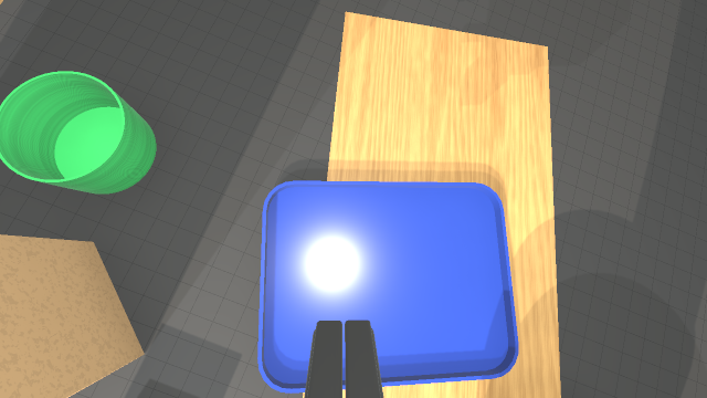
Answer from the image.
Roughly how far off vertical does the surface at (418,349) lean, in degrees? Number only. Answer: 90
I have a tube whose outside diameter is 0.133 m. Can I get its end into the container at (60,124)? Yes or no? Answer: No
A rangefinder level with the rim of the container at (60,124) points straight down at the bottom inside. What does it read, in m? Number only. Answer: 0.046
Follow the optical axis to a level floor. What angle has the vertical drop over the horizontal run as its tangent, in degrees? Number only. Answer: 77
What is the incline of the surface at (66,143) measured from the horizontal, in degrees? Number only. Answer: 0
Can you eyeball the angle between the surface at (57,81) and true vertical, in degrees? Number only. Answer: 2
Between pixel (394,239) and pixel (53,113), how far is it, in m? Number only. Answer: 0.292
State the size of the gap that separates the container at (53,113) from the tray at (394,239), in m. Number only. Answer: 0.101
